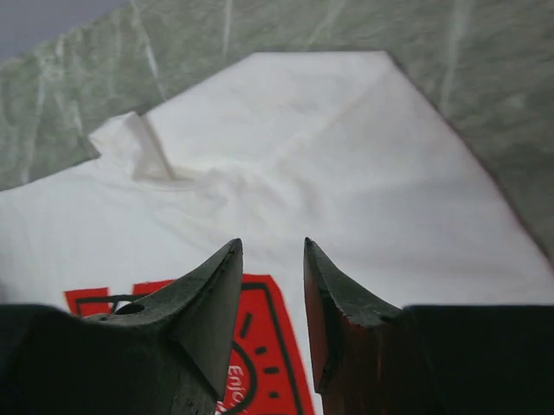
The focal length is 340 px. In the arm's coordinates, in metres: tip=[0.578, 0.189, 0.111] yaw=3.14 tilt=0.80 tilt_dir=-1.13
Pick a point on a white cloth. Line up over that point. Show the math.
White cloth: at (289, 147)
Where the gripper would land: (331, 212)
Error right in the image ≈ -0.030 m
Error up in the image ≈ 0.043 m
Image right, in the arm's axes = (cos(yaw), sin(yaw)) = (cos(3.14), sin(3.14)) = (-1.000, 0.002)
Image up, in the arm's axes = (-sin(yaw), cos(yaw)) = (-0.002, -1.000)
Move = error right · image right + error up · image up = -0.030 · (-1.000, 0.002) + 0.043 · (-0.002, -1.000) = (0.030, -0.043) m
Target = tip + move = (0.578, 0.189) + (0.030, -0.043) = (0.608, 0.146) m
Distance to move = √(0.030² + (-0.043)²) = 0.052 m
Lined up to begin with (within 0.02 m)? 0.052 ≥ 0.02, so no
